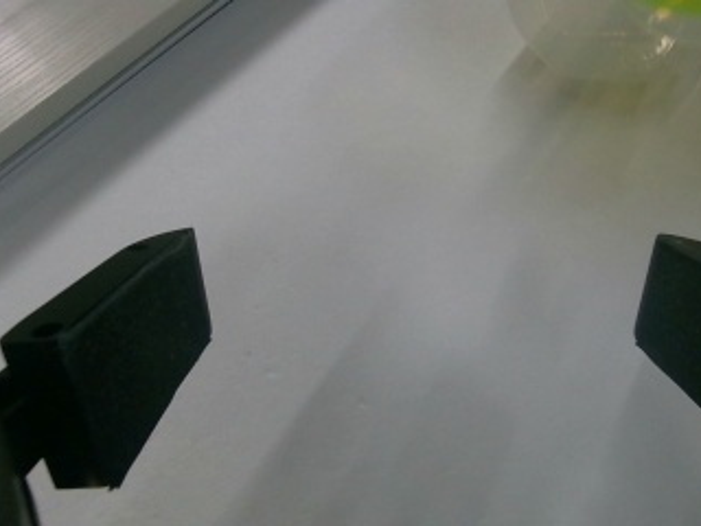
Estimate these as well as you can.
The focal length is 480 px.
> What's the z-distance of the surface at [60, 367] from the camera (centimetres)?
About 6.5 centimetres.
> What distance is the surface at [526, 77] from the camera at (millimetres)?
Maybe 183 millimetres.
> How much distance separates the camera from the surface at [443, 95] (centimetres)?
Depth: 18.5 centimetres.
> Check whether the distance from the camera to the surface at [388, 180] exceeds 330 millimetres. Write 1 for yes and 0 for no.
0
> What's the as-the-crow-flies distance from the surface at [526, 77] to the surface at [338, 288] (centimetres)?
Approximately 11.5 centimetres.
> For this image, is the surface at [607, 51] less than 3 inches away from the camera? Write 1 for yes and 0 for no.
0
